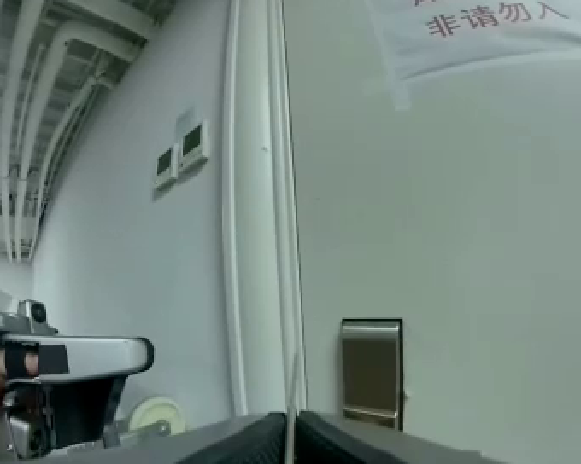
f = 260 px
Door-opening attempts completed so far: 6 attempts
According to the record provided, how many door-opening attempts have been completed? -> 6 attempts
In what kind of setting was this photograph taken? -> The photograph was taken indoors, beside a pale wall with exposed pipes overhead.
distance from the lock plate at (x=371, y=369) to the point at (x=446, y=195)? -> 20.1 centimetres.
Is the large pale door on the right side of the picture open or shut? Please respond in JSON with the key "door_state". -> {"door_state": "shut"}
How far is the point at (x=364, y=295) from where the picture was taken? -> 27.8 centimetres.
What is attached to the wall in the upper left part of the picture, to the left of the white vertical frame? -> Two small white control panels with dark screens are mounted there.
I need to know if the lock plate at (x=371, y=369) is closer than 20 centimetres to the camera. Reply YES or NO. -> NO.
